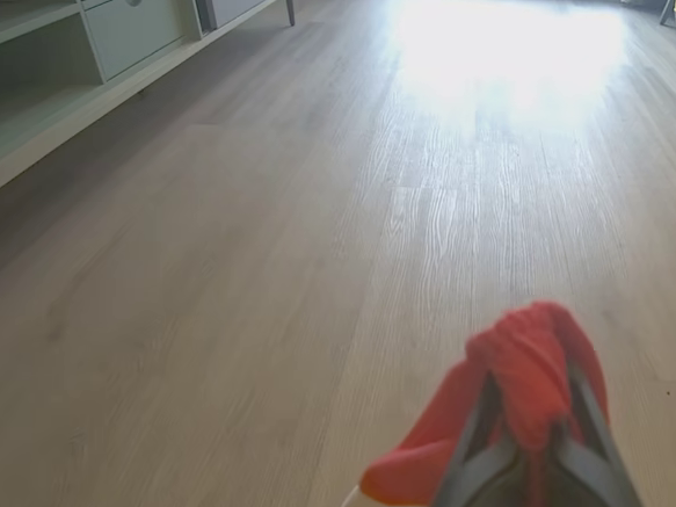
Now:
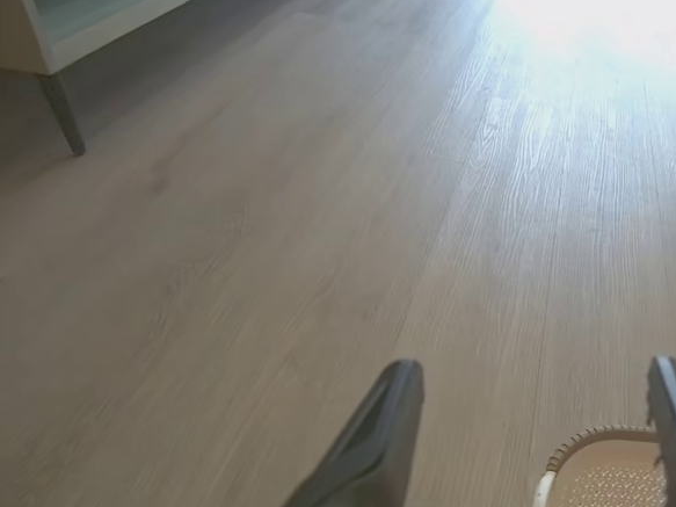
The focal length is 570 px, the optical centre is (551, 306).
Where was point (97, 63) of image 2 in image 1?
out of view
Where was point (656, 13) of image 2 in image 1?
[550, 78]
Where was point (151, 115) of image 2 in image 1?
[41, 256]
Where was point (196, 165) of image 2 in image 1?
[92, 305]
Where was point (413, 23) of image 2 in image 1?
[311, 120]
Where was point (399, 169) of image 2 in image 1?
[307, 277]
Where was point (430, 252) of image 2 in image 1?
[346, 361]
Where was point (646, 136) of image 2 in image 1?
[551, 205]
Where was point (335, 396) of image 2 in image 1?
out of view
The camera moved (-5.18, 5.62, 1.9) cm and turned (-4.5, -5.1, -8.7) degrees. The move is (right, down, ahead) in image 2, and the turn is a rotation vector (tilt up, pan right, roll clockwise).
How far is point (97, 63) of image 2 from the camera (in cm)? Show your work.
In image 1: out of view, so can't triangulate
Depth by eye ≈ 115.2 cm
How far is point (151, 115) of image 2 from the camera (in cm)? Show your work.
In image 1: (41, 256)
Lens distortion: too large to triangulate
Depth by eye ≈ 104.6 cm
